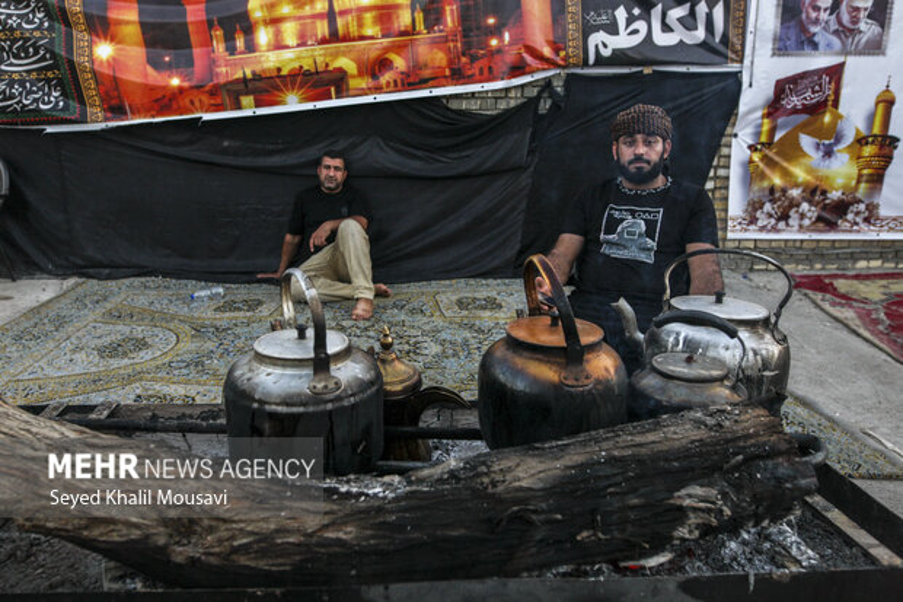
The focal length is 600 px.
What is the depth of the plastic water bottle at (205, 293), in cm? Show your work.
Edges: (190, 295), (224, 290)
Actual size ≈ 31.0 cm
Size in pixels = √((224 - 190)² + (295 - 290)²) = 34 px
Depth = focal length × actual size / size in pixels = 600 × 31.0 / 34 = 547.1 cm
